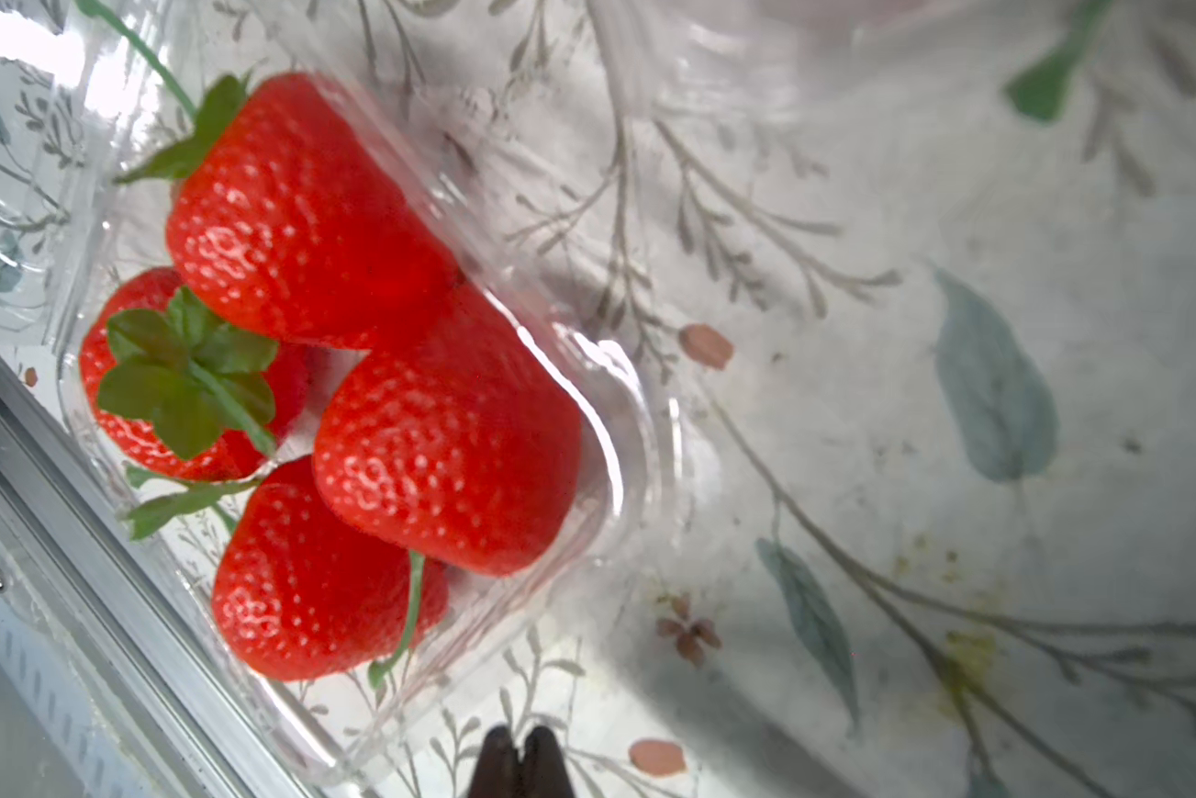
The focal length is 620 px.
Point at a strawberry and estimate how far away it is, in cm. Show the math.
Position in the image: (313, 587)
Opposite edges: (236, 527), (387, 652)
Span in pixels = sqrt((387 - 236)**2 + (652 - 527)**2) = 196 px
Physical span ~ 3.4 cm
Depth = focal length * physical span / span in pixels = 620 * 3.4 / 196 = 10.8 cm
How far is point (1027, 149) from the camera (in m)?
0.072
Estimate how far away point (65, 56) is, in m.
0.157
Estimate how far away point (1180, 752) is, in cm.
7.6
